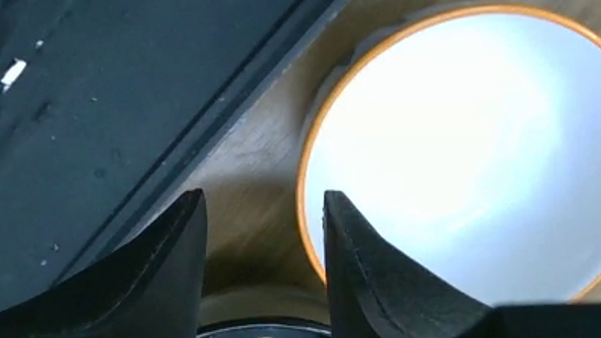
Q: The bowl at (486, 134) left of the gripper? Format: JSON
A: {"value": false}
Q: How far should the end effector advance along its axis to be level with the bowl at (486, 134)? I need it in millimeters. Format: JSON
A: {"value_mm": 55}
